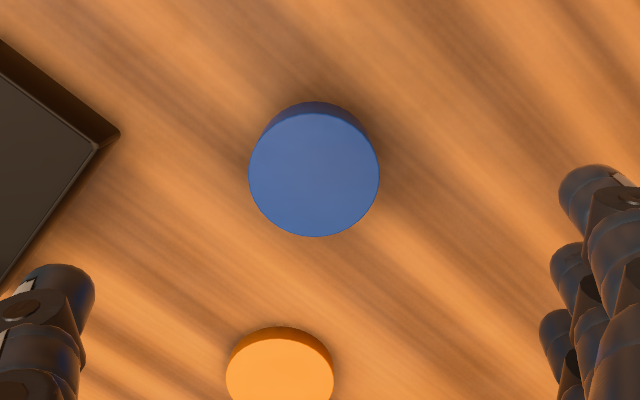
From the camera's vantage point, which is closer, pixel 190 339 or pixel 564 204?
pixel 564 204

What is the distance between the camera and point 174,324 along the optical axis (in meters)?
0.299

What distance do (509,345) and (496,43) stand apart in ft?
0.637

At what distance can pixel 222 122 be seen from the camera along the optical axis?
0.808 ft

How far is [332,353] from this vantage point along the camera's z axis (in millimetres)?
307

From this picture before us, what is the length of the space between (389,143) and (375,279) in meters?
0.088

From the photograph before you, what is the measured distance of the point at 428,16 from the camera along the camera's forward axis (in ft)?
0.737

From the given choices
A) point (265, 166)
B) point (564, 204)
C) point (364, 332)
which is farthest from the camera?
point (364, 332)

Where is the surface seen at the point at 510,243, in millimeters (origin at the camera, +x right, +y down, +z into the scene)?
(114, 26, 273)

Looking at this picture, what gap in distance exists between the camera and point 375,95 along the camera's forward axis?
240 millimetres

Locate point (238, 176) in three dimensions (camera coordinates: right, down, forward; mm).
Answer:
(-46, -13, 258)

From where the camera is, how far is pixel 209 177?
259 millimetres

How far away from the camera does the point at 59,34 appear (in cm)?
23.0

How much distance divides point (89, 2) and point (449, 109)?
19.0 cm

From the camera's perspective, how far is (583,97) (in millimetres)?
239

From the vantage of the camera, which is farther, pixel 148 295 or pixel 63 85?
pixel 148 295

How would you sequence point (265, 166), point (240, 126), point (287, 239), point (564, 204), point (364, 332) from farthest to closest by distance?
1. point (364, 332)
2. point (287, 239)
3. point (240, 126)
4. point (265, 166)
5. point (564, 204)

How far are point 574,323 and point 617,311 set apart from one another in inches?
1.67

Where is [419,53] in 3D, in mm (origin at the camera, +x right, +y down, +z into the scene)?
(51, -74, 231)

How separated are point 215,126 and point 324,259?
10.2 centimetres

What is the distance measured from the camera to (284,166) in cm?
22.4

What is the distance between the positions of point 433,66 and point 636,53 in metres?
0.102
